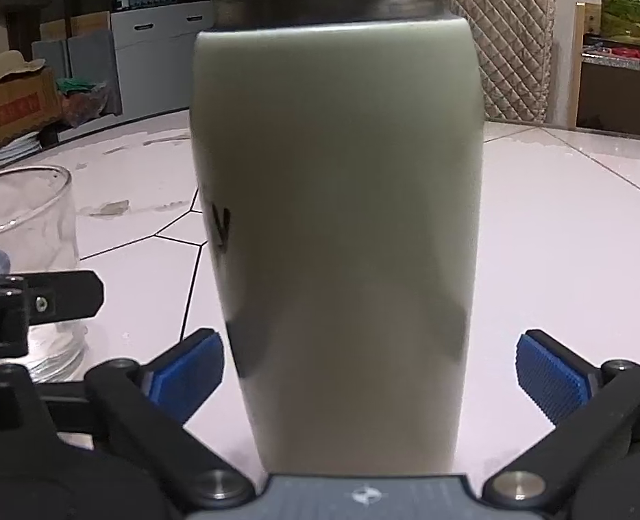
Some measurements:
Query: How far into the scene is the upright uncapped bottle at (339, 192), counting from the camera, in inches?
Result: Maybe 3.4 inches.
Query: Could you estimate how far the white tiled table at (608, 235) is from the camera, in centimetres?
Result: Roughly 31.6 centimetres.
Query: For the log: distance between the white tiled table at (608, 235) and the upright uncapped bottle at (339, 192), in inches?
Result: ~11.8 inches
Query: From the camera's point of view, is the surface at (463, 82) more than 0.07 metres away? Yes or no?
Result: Yes
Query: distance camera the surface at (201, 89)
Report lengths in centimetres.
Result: I'd estimate 9.0 centimetres.
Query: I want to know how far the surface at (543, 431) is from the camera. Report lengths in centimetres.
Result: Around 18.4 centimetres.
